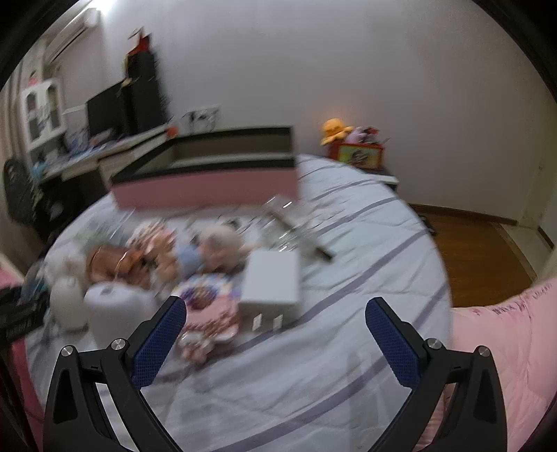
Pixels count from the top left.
From where this photo was taken, how far away is pixel column 166, row 84? Use centimeters. Roughly is fine.

106 cm.

Estimate the distance from the camera to pixel column 261, row 89. Use centimeters. Roughly is fine.

110 cm.

So how far is pixel column 252, row 263 from pixel column 385, row 144? Use centimeters. Roughly is fine.

149 cm.

Which has the larger distance to the camera, pixel column 162, row 126 or pixel column 157, row 390?

Pixel column 162, row 126.

What's the depth to pixel column 252, row 263? Use centimeters. Roughly is fine.

15 cm.

